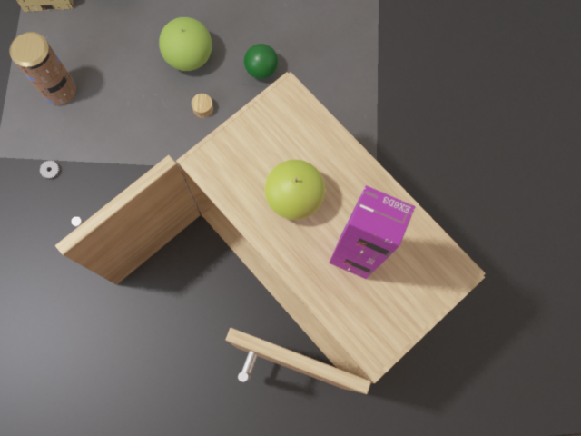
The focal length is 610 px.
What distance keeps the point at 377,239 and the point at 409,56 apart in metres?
0.592

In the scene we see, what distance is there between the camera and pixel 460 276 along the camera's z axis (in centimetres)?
67.5

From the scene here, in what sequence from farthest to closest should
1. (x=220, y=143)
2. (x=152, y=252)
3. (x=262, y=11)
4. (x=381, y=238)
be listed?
1. (x=262, y=11)
2. (x=152, y=252)
3. (x=220, y=143)
4. (x=381, y=238)

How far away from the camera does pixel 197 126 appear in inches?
38.06

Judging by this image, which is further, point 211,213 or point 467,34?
point 467,34

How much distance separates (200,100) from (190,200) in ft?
0.649

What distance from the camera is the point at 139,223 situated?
0.766m

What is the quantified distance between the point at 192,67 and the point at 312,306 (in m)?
0.473

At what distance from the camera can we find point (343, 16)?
102.2 cm

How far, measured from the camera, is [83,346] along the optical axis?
0.880m

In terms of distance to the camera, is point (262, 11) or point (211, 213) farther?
point (262, 11)

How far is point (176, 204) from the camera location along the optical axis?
2.661 ft

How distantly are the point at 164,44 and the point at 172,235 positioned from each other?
0.292 meters

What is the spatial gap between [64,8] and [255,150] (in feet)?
1.715

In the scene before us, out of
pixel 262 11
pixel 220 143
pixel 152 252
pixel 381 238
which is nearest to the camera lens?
pixel 381 238

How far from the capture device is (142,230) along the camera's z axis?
794 mm

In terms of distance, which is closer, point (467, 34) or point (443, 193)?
point (443, 193)

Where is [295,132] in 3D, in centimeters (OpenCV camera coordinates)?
(0.6, -10.0, 71.1)

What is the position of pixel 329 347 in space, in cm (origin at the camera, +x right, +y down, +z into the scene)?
(5.6, 18.7, 88.4)

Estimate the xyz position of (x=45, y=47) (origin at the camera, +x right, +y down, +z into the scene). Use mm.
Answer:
(-338, -235, 847)

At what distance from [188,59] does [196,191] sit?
0.238m

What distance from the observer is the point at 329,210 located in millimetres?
689

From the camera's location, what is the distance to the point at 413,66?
1004mm
